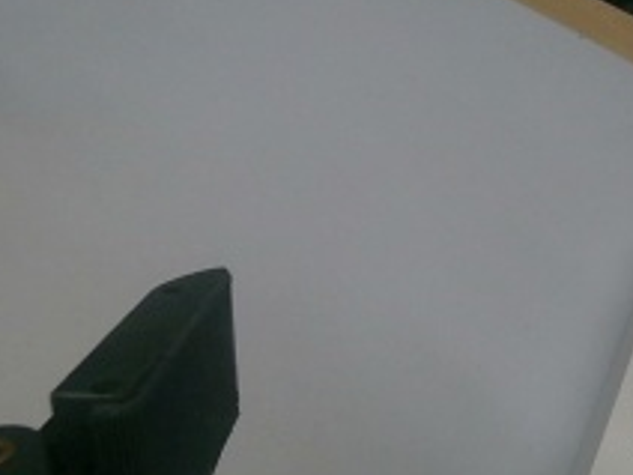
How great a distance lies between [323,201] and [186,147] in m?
0.080

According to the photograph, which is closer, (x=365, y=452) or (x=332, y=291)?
(x=365, y=452)

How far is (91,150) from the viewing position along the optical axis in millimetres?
343

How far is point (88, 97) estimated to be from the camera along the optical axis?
373 millimetres

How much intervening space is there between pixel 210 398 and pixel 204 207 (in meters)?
0.238

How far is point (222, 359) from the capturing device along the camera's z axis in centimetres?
9.2

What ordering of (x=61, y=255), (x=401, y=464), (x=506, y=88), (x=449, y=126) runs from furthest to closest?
1. (x=506, y=88)
2. (x=449, y=126)
3. (x=61, y=255)
4. (x=401, y=464)

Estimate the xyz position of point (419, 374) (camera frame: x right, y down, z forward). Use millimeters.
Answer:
(42, 56, 258)

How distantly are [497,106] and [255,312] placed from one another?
0.659 feet

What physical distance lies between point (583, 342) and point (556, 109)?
6.61 inches

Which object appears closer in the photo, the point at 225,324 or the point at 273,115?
the point at 225,324

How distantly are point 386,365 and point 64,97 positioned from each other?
9.38 inches

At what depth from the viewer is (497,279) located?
29.2 cm

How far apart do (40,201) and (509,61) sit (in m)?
0.287

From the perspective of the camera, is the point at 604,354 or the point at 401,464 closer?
the point at 401,464

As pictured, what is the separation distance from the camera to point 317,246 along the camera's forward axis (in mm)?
303

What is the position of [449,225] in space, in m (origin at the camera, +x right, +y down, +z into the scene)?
(0.065, -0.006, 0.314)

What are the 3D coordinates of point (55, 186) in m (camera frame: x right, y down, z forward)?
(-0.125, -0.024, 0.326)

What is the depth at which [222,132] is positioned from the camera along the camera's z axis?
35.6 centimetres

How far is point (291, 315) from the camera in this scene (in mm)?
277

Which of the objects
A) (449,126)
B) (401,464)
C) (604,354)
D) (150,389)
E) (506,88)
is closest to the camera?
(150,389)

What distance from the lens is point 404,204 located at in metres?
0.323

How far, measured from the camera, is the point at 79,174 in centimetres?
33.2
